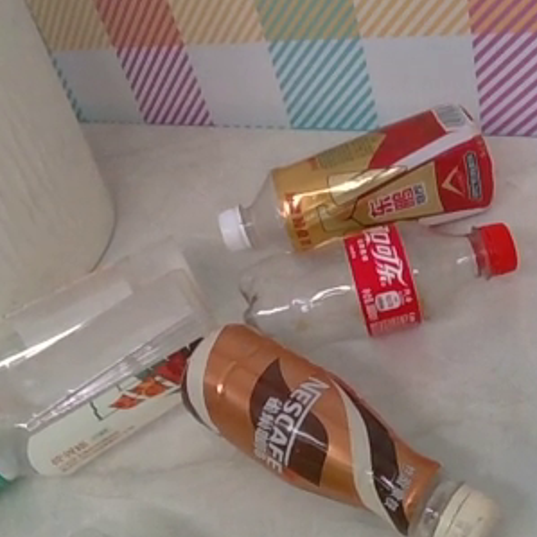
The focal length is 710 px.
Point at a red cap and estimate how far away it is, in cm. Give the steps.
Location: (500, 245)
Edge pixels: (489, 226), (506, 271)
Size in the image = sqrt((506 - 489)^2 + (271 - 226)^2) = 48 px
Actual size ≈ 2.7 cm
Depth = focal length * actual size / size in the image = 710 * 2.7 / 48 = 39.9 cm
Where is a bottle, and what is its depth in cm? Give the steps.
Location: (284, 410)
Edge pixels: (311, 491), (367, 408)
Size in the image = sqrt((367 - 311)^2 + (491 - 408)^2) = 100 px
Actual size ≈ 4.7 cm
Depth = focal length * actual size / size in the image = 710 * 4.7 / 100 = 33.4 cm
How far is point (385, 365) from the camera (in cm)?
41.2
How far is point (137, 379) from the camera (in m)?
0.39
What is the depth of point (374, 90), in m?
0.58
